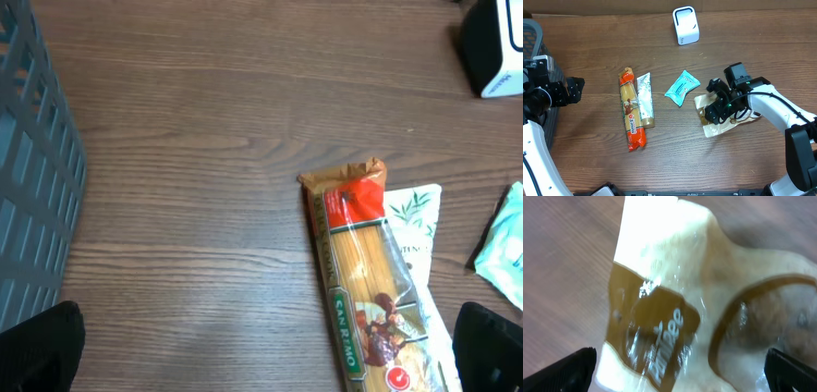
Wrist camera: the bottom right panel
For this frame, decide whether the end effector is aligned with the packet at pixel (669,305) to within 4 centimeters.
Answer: Yes.
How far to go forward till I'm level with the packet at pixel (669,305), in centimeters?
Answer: Looks like 3.4 centimeters.
